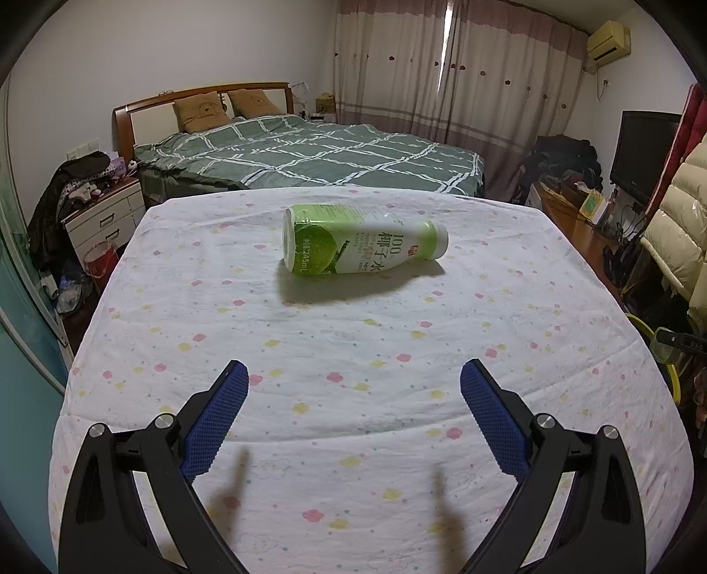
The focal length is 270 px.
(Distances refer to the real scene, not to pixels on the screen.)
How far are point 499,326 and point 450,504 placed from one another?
0.149 metres

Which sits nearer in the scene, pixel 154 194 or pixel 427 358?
pixel 427 358

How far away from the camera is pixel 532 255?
304mm

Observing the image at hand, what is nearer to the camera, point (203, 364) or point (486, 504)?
point (486, 504)

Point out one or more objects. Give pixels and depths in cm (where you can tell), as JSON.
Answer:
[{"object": "white nightstand", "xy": [106, 217]}, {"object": "dark television", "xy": [643, 152]}, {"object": "bed", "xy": [309, 155], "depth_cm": 123.8}, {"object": "green checked quilt", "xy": [336, 159], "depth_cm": 119.2}]

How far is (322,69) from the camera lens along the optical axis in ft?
8.420

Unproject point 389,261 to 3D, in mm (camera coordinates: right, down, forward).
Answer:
(33, -25, 230)

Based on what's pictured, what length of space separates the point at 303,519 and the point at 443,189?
3.336ft

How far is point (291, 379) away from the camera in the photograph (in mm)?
154

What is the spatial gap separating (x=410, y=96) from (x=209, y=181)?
2534 millimetres

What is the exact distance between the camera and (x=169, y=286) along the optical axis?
0.658 ft

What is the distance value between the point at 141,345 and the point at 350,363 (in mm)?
155

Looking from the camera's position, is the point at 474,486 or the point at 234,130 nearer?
the point at 474,486

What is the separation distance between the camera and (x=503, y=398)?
76 mm

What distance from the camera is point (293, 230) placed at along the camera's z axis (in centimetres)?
19.2

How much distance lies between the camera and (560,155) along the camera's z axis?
1.520 metres

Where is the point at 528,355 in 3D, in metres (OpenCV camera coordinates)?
(0.142, 0.052, 0.181)

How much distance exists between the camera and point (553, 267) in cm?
29.0
